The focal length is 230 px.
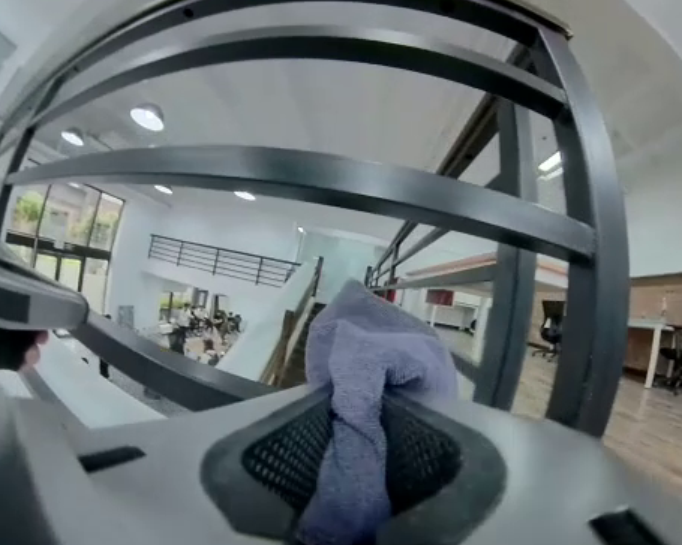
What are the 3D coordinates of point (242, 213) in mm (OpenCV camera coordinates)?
(-3279, -1958, 7124)

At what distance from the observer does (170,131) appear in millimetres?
4568

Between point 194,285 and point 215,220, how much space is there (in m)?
2.255

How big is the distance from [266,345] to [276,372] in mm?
889

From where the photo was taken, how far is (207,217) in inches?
282.52

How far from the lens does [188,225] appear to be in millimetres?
7175

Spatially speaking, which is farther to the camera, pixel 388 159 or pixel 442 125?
pixel 388 159

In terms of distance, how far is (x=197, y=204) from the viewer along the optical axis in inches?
284.32

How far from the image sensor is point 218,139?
511.7 centimetres

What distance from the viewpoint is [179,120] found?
4.224 meters

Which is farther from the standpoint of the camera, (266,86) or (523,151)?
(266,86)

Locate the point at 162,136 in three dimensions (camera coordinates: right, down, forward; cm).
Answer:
(-486.4, -366.3, 477.4)

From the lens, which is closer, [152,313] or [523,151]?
[523,151]

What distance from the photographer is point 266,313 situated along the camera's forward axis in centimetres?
339.9

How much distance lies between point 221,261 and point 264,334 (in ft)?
15.165

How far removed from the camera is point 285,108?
3917 mm

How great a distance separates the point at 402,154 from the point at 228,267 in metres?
5.960
